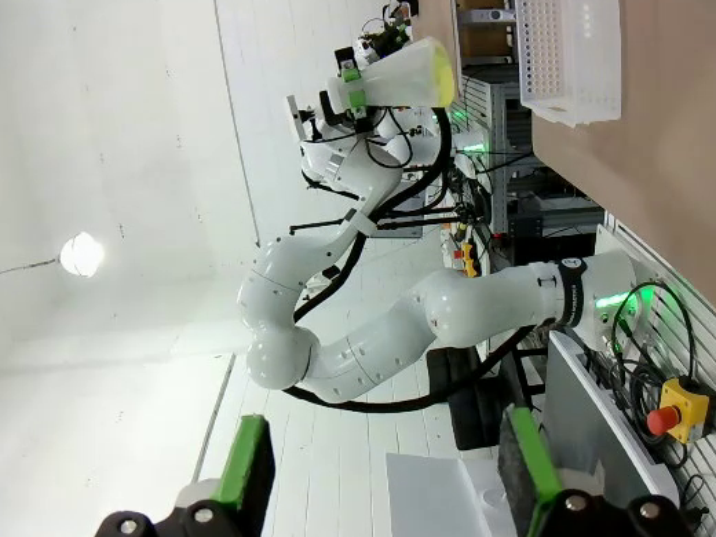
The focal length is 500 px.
Need to know if the surface at (160, 64) is further from the camera than the surface at (552, 105). Write 1 for yes and 0 for no. Answer: 1
From the surface at (552, 105), how far is the surface at (160, 64)? Reply in plain English. Answer: The real-world distance between the surface at (552, 105) and the surface at (160, 64) is approximately 3.48 meters.
How far does the surface at (90, 160) sit from the surface at (700, 523)? Reply in plain English. Answer: The distance from the surface at (700, 523) to the surface at (90, 160) is 4.32 meters.
Please tell me the depth of the surface at (351, 430) as seen from the camera. Reply in plain English. Answer: From where the picture was taken, the surface at (351, 430) is about 2.79 meters away.
